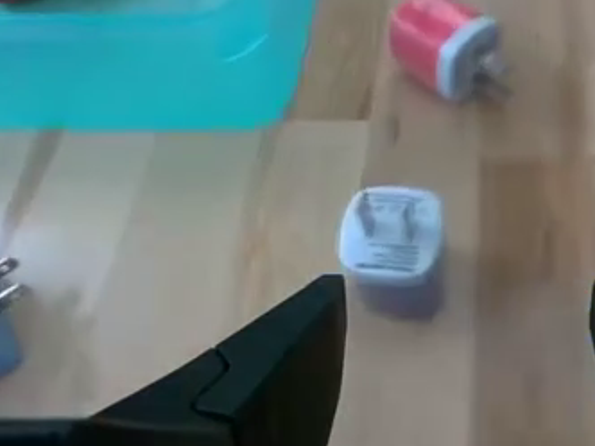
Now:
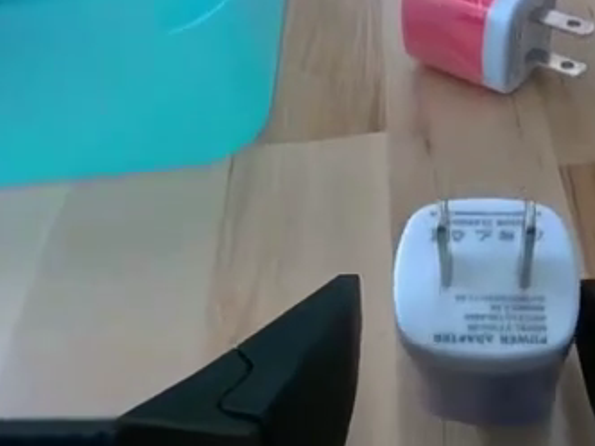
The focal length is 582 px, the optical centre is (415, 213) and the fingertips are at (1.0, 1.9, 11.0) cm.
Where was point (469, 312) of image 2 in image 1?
[376, 252]
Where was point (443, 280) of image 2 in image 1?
[366, 233]
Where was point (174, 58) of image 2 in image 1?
[226, 71]
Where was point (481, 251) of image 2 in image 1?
[389, 219]
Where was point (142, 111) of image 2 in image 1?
[203, 98]
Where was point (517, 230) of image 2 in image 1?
[412, 211]
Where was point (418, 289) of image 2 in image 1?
[351, 237]
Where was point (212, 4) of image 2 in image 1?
[252, 41]
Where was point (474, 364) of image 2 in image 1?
[376, 280]
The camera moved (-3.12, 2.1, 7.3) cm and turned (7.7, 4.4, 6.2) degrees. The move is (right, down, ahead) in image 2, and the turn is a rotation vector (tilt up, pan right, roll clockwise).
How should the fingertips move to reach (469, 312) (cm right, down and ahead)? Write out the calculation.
Same point in image 1: (376, 252)
Lens distortion: small
With the camera's turn undone = (376, 252) rotated by (-7.7, -4.4, -6.2) degrees = (339, 339)
Disparity in x = 339 − 469 = -130 px
Pixels from centre = 339 − 415 = -76 px
Depth = (focal length × move right − pixels from centre × move ahead) / disparity = (582 × (-3.12) − (-76) × 7.3) / (-130) = (-1815.84 − (-554.8)) / (-130) = -1261.04 / (-130) = 9.7 cm
Right of the camera = (x − centre x) × depth / focal length = (469 − 415) × 9.7 / 582 = 0.9 cm
Down from the camera = (y − centre y) × depth / focal length = (312 − 213) × 9.7 / 582 = 1.6 cm
From the fingertips = (right, down, depth) − fingertips = (0.9, 1.6, 9.7) − (1.0, 1.9, 11.0) = (-0.1, -0.3, -1.3) cm
Would the fingertips close on that exact spot? yes
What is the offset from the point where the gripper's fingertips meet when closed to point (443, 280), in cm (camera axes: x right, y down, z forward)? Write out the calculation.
Same point in image 1: (366, 233)
Lens distortion: small
With the camera's turn undone = (366, 233) rotated by (-7.7, -4.4, -6.2) degrees = (326, 320)
Disparity in x = 326 − 443 = -117 px
Pixels from centre = 326 − 415 = -89 px
Depth = (focal length × move right − pixels from centre × move ahead) / disparity = (582 × (-3.12) − (-89) × 7.3) / (-117) = (-1815.84 − (-649.7)) / (-117) = -1166.14 / (-117) = 10.0 cm
Right of the camera = (x − centre x) × depth / focal length = (443 − 415) × 10.0 / 582 = 0.5 cm
Down from the camera = (y − centre y) × depth / focal length = (280 − 213) × 10.0 / 582 = 1.2 cm
From the fingertips = (right, down, depth) − fingertips = (0.5, 1.2, 10.0) − (1.0, 1.9, 11.0) = (-0.5, -0.7, -1.0) cm
Would the fingertips close on that exact spot? maybe
